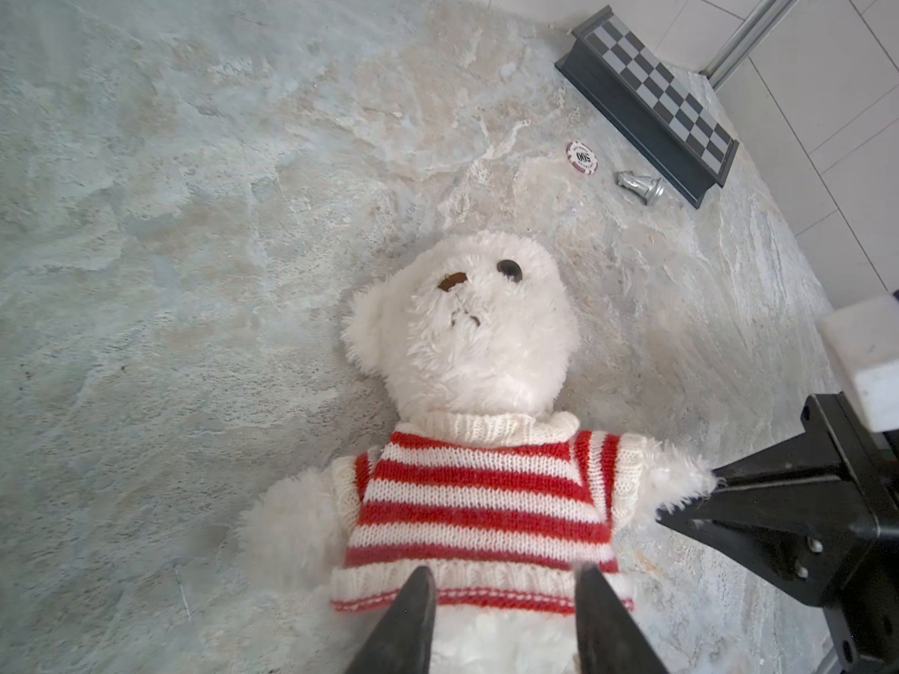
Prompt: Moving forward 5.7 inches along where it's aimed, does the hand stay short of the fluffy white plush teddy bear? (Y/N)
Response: N.

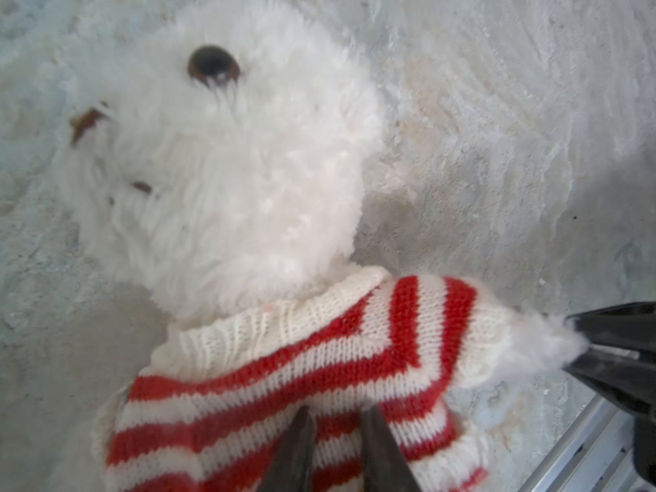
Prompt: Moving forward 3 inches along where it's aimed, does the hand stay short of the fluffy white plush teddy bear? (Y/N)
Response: N.

